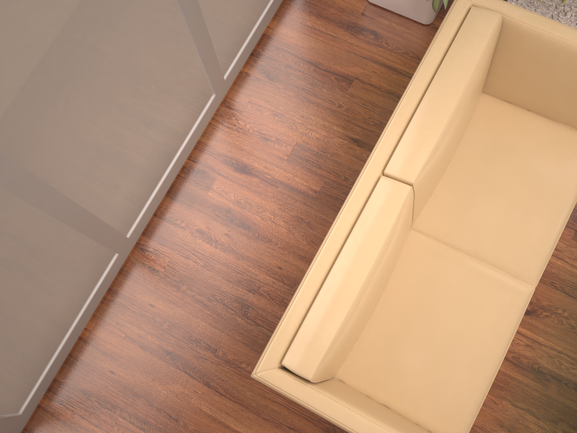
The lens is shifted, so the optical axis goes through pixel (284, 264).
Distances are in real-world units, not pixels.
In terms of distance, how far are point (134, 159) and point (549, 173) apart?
1879mm

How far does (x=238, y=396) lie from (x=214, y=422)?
0.17 m

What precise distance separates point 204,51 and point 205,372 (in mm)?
1599

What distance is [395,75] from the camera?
2.83 metres

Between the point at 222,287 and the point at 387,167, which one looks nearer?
the point at 387,167

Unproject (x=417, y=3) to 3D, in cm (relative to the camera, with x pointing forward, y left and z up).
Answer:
(275, -74, 145)

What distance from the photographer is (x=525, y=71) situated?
2138 millimetres

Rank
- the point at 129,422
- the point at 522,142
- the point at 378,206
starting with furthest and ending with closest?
the point at 129,422, the point at 522,142, the point at 378,206

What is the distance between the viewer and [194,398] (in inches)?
100

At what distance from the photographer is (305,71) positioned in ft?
9.43

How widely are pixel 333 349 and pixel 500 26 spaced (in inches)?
56.8

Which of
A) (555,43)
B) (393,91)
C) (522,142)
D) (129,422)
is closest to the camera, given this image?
(555,43)

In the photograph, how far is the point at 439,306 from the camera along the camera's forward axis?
6.99 ft

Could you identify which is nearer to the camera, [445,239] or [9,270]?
[9,270]

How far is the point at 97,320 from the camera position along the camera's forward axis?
105 inches

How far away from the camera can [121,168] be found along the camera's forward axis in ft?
7.39

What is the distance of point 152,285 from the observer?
8.79 ft

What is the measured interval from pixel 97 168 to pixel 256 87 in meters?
1.18

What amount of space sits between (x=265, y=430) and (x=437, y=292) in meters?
1.09

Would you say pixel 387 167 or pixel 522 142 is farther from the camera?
pixel 522 142

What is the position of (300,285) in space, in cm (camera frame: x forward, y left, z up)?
(182, -6, -8)

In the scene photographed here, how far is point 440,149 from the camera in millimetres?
1887

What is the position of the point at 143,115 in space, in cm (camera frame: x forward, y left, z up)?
(221, 63, 67)
